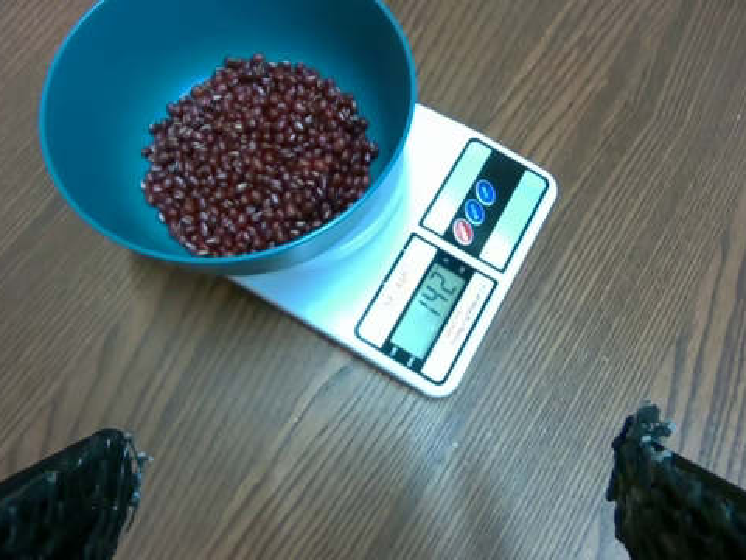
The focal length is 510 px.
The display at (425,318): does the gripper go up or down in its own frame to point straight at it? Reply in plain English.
For pointing at the display at (425,318), the required vertical shift in gripper coordinates is down.
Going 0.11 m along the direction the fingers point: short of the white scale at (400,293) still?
Yes.
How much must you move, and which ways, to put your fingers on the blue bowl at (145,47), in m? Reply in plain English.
0.123 m to the left, 0.067 m up and 0.220 m forward from the fingertips.
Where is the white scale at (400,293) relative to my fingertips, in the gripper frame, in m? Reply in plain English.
In the end effector's own frame, reaching the white scale at (400,293) takes a move of 0.011 m to the right, 0.055 m down and 0.176 m forward.
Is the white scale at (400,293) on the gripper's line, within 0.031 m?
No.
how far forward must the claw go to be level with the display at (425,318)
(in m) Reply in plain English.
0.168 m in the pointing direction.
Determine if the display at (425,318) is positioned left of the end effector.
No.
